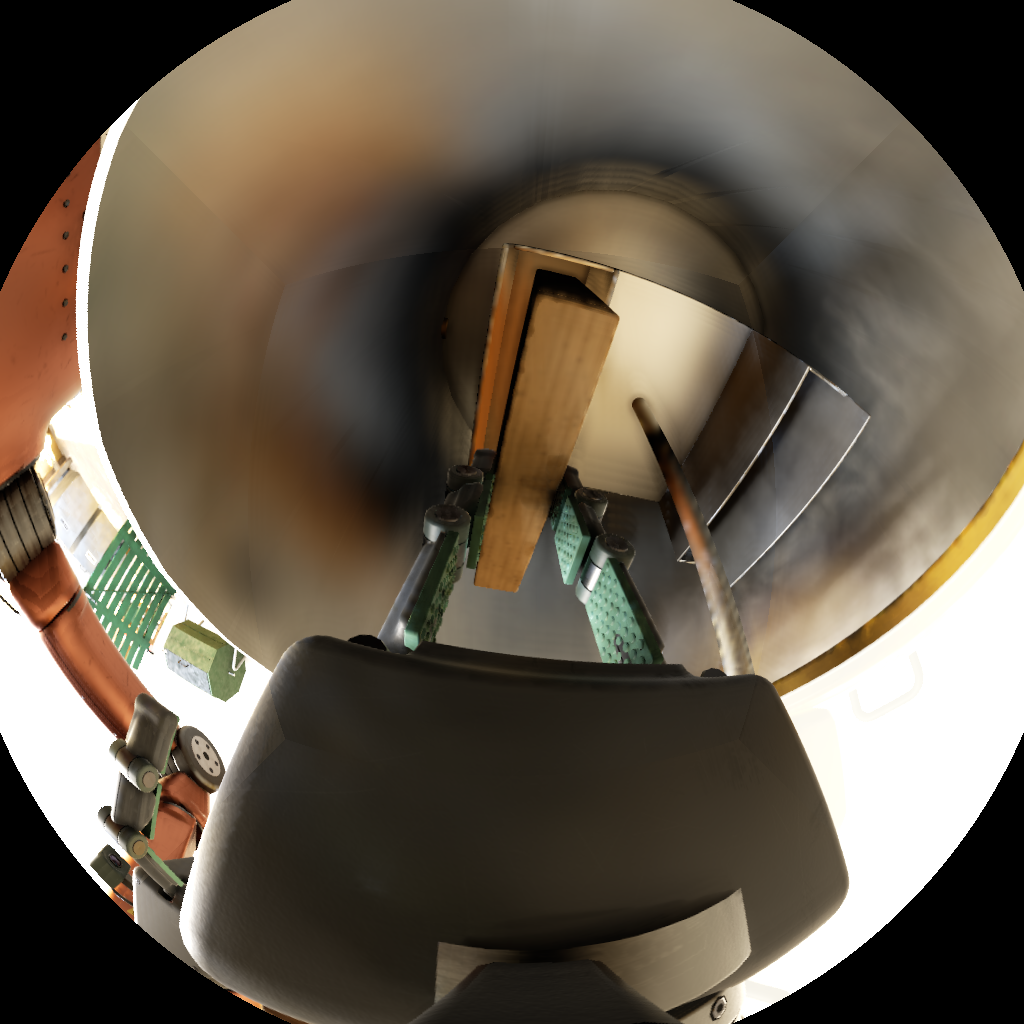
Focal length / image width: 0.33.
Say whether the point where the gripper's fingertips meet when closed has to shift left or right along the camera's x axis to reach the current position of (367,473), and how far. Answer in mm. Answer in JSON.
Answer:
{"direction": "left", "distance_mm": 102}

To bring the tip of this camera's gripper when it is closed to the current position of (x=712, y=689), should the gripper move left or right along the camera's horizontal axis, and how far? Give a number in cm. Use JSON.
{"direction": "right", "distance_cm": 2.9}

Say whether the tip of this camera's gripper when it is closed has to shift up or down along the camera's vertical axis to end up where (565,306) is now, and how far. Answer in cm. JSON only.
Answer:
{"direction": "up", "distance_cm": 6.3}

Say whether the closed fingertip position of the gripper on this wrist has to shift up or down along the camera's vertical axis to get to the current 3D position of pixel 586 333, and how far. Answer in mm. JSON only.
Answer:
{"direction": "up", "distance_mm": 56}

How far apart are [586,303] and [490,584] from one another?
18.3 cm

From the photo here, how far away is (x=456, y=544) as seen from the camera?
0.342ft

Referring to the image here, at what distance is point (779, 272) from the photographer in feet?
0.603

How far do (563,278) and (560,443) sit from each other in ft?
0.395

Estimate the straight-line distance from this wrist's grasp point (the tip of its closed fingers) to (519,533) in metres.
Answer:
0.029

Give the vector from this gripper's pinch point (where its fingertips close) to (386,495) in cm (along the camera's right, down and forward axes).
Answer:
(-9.9, -0.3, 6.7)

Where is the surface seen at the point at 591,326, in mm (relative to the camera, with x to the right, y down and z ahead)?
(29, -67, 107)

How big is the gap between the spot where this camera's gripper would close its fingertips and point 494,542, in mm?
42

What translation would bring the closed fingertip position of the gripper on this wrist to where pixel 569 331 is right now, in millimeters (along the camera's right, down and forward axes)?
(15, -56, -61)

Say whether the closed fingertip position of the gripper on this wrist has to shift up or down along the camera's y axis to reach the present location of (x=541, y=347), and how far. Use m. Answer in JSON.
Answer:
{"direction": "up", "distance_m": 0.052}

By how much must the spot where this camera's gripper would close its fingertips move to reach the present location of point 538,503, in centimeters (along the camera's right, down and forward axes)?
(0.8, 0.5, 0.2)

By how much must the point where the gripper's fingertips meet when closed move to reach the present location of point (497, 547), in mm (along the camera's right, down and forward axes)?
(-15, 31, 30)

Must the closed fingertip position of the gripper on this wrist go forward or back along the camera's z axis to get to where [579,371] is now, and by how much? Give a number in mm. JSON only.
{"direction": "back", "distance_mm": 49}

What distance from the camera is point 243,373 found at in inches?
2.42

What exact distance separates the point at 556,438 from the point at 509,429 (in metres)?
0.021

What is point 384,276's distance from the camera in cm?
11.8
